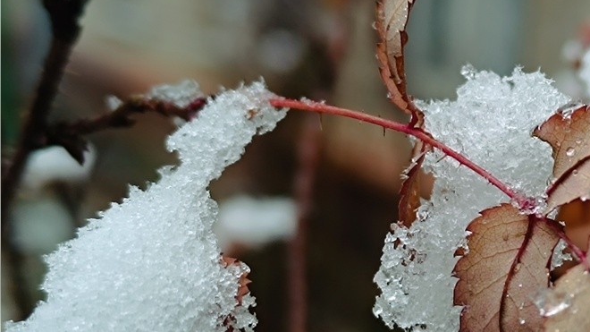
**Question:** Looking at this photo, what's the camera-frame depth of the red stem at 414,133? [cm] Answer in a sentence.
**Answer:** The camera is separated from the red stem at 414,133 by 16.8 cm.

